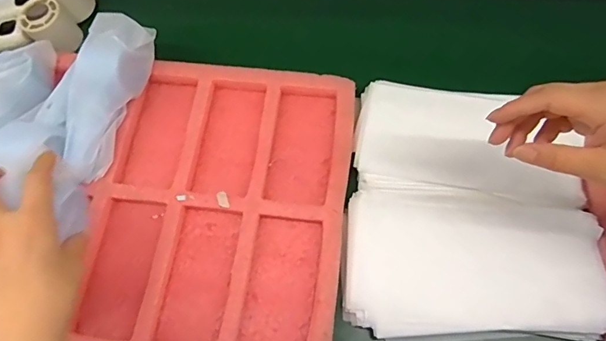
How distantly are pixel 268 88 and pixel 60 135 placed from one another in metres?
0.228

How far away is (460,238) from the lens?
0.457 meters

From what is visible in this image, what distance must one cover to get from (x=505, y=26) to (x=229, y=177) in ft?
1.439

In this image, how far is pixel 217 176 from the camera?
500mm

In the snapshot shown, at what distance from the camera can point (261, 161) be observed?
48.5cm

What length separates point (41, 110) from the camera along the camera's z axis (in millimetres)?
480

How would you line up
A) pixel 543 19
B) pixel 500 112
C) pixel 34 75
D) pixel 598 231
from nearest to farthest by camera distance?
pixel 500 112
pixel 598 231
pixel 34 75
pixel 543 19

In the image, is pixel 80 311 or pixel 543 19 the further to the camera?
pixel 543 19

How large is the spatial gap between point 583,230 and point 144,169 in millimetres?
460

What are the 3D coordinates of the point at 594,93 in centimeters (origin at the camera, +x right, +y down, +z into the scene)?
(20.0, -5.3, 31.2)

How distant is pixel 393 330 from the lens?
426 mm

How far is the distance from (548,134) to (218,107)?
0.345 m

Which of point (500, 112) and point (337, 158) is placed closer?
point (500, 112)

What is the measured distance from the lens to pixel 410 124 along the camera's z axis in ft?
1.617

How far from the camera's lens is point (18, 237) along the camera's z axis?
1.035ft

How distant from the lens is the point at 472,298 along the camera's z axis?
0.431m

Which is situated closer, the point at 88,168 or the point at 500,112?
the point at 500,112

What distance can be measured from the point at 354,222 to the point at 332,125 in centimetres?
12.4

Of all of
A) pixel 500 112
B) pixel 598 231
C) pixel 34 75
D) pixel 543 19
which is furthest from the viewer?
pixel 543 19

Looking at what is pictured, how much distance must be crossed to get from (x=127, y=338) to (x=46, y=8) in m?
0.409

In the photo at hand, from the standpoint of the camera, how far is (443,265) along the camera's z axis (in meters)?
0.448

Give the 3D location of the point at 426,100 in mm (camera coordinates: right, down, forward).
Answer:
(139, -78, 507)

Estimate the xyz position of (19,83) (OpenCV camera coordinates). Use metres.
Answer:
(-0.312, -0.096, 0.491)
